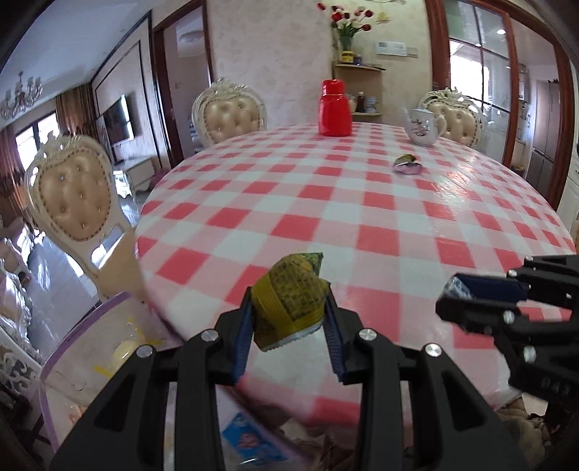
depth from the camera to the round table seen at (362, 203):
35 cm
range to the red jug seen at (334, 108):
73 cm
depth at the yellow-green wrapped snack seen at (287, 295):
10 cm
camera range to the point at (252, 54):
127 cm
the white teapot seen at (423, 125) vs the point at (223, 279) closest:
The point at (223, 279)
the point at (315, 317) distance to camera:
10 cm
